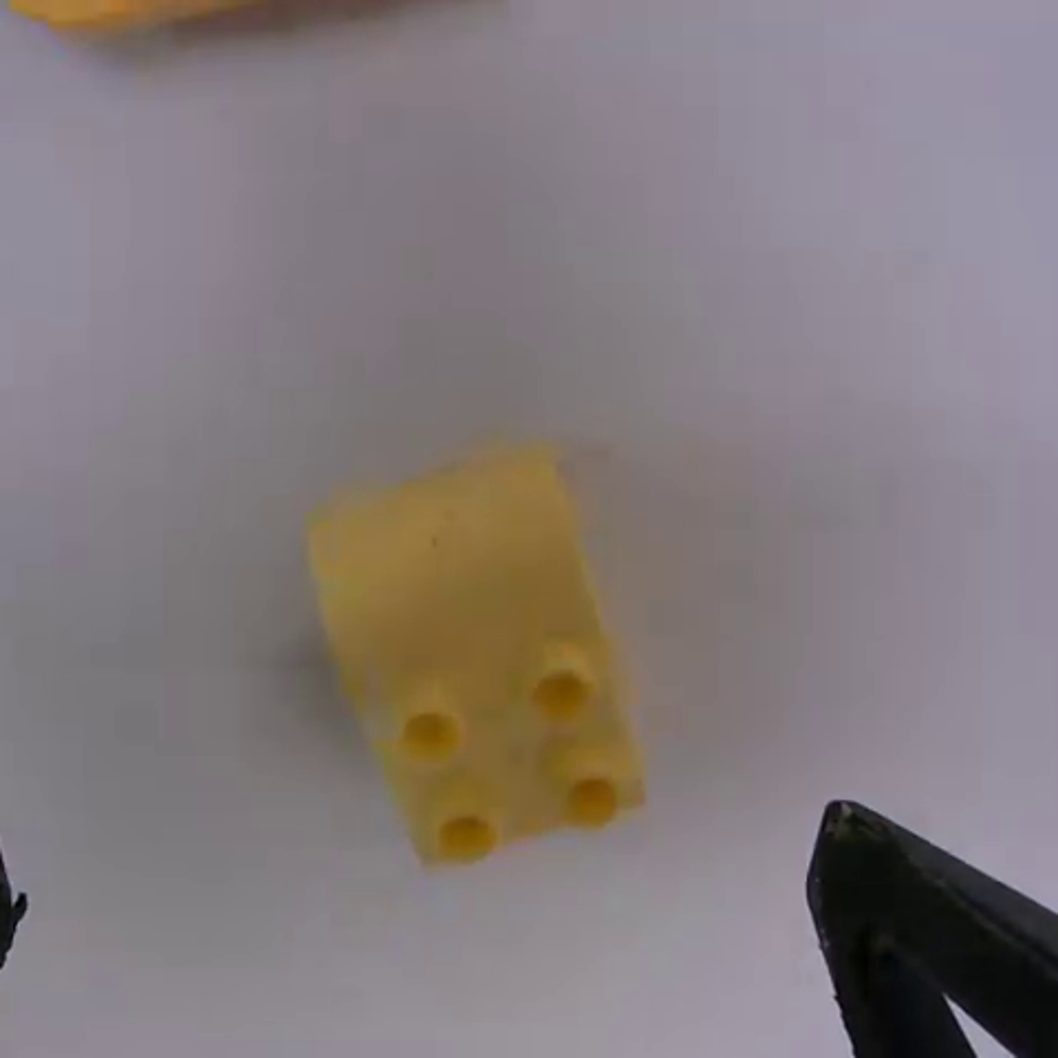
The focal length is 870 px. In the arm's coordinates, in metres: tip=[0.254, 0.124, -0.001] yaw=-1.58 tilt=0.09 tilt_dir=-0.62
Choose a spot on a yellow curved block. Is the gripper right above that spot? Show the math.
Yellow curved block: pixel (457, 574)
Spot straight below the gripper: (404, 788)
Error right in the picture: about 0.007 m
Error up in the picture: about 0.026 m
Picture right, in the arm's axes = (cos(yaw), sin(yaw)) = (cos(-1.58), sin(-1.58)) = (-0.009, -1.000)
Picture up, in the arm's axes = (-sin(yaw), cos(yaw)) = (1.000, -0.009)
Move = error right * picture right + error up * picture up = 0.007 * (-0.009, -1.000) + 0.026 * (1.000, -0.009) = (0.026, -0.007) m
Target = tip + move = (0.254, 0.124) + (0.026, -0.007) = (0.280, 0.117) m
Distance to move = sqrt(0.026^2 + (-0.007)^2) = 0.027 m
Lined up (within 0.02 m)? 0.027 >= 0.02, so no
